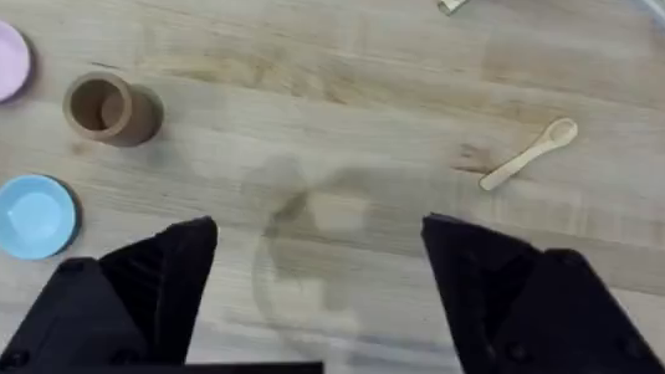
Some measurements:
Q1. If I'm looking through this camera, how far away is the spot at pixel x=184, y=37 (centimetres)? Leave out the unit.
A1. 43.7

Q2. What is the distance between the camera and the light blue plate at x=32, y=216 (centimetres)? Leave out the unit.
A2. 41.8

Q3. Say the depth of the brown container at x=106, y=106. Give it in centimetres. Leave out the unit.
A3. 41.5

Q4. From where this photo was taken, how far away is the spot at pixel x=622, y=247 (centimetres)? Leave out the unit.
A4. 45.7

Q5. If you measured straight from the brown container at x=106, y=106 to the wooden spoon at x=531, y=153 with a ruler, what would you get (centimetres)? Leave out the unit.
A5. 40.7

Q6. What's the depth of the wooden spoon at x=531, y=153 in this frame (centimetres)? Leave out the unit.
A6. 45.1

Q7. What is the true 3D distance from the spot at pixel x=487, y=153 to the light blue plate at x=32, y=216 (centimetres)? Leave out the unit.
A7. 44.0

Q8. Range to the spot at pixel x=418, y=333 (centimetres)? Leave out the unit.
A8. 44.3

